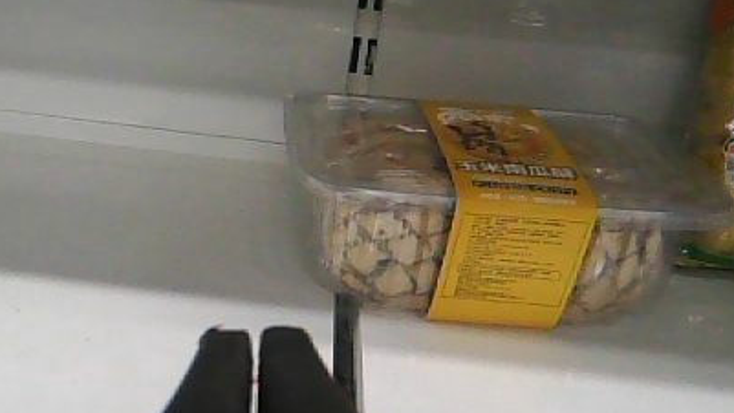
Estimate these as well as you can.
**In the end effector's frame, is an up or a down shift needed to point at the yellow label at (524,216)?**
Down

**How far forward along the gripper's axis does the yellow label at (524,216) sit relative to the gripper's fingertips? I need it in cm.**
32.7 cm

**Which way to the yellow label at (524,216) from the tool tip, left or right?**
Right

